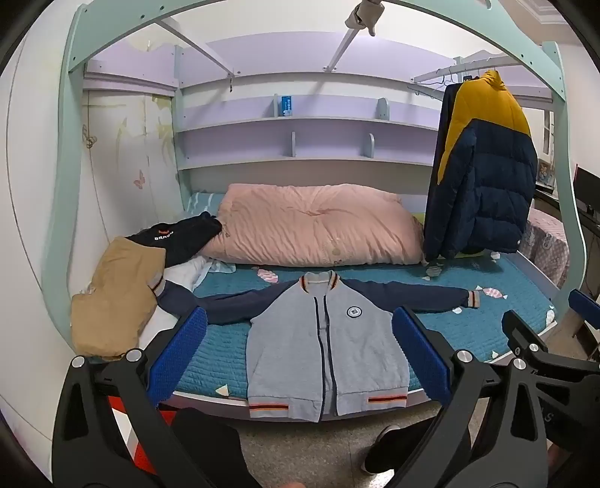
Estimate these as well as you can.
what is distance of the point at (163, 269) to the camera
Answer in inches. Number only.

29.6

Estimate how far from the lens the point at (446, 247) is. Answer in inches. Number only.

31.9

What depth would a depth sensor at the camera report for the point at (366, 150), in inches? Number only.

52.3

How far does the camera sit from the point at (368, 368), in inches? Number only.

22.1

